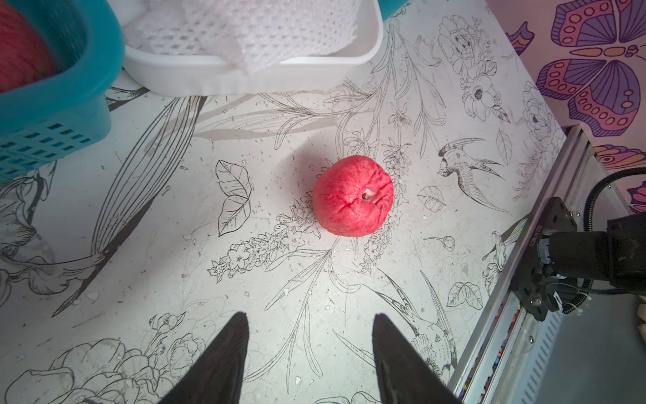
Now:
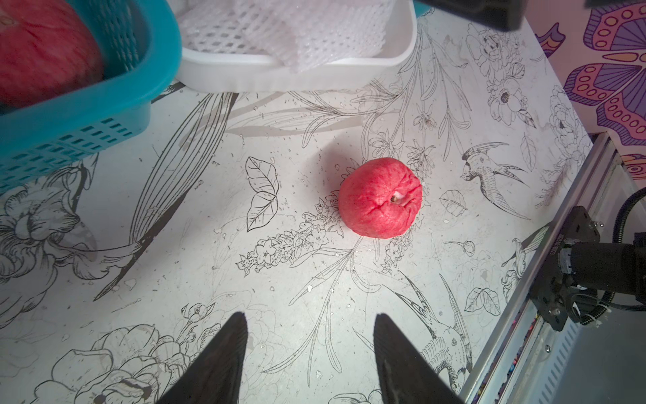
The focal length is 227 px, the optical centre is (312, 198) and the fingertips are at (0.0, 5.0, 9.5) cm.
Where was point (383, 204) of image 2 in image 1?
[353, 201]
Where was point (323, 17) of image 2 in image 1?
[270, 10]
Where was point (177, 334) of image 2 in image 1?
[145, 346]
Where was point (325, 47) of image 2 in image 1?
[275, 44]
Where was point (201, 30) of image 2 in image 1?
[158, 32]
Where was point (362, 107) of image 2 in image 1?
[336, 107]
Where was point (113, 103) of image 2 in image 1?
[51, 104]
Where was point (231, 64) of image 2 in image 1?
[187, 65]
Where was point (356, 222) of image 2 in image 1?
[328, 221]
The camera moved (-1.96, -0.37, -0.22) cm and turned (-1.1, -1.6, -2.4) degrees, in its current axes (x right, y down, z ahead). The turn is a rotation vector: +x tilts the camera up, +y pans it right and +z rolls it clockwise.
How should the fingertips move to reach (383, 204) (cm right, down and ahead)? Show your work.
Match in image 1: (353, 201)
Lens distortion: small
With the camera's turn undone = (353, 201) rotated by (1.1, 1.6, 2.4) degrees = (360, 199)
Disparity in x = 360 − 383 = -23 px
Pixels from centre = 360 − 312 = 48 px
Depth = (focal length × move right − pixels from centre × move ahead) ÷ disparity = (227 × (-1.96) − 48 × (-0.22)) ÷ (-23) = (-444.92 − (-10.56)) ÷ (-23) = -434.36 ÷ (-23) = 18.9 cm
Right of the camera = (x − centre x) × depth ÷ focal length = (383 − 312) × 18.9 ÷ 227 = 5.9 cm
Down from the camera = (y − centre y) × depth ÷ focal length = (204 − 198) × 18.9 ÷ 227 = 0.5 cm
From the fingertips = (right, down, depth) − fingertips = (5.9, 0.5, 18.9) − (0.0, 5.0, 9.5) = (5.9, -4.5, 9.4) cm
Between the fingers? no
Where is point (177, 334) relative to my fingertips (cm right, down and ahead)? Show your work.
Match in image 1: (145, 346)
Lens distortion: small
With the camera's turn undone = (145, 346) rotated by (1.1, 1.6, 2.4) degrees = (151, 330)
Disparity in x = 151 − 177 = -26 px
Pixels from centre = 151 − 312 = -161 px
Depth = (focal length × move right − pixels from centre × move ahead) ÷ disparity = (227 × (-1.96) − (-161) × (-0.22)) ÷ (-26) = (-444.92 − 35.42) ÷ (-26) = -480.34 ÷ (-26) = 18.5 cm
Right of the camera ≈ -11.0 cm
Down from the camera ≈ 10.4 cm
From the fingertips = (right, down, depth) − fingertips = (-11.0, 10.4, 18.5) − (0.0, 5.0, 9.5) = (-11.0, 5.4, 9.0) cm
Between the fingers? no
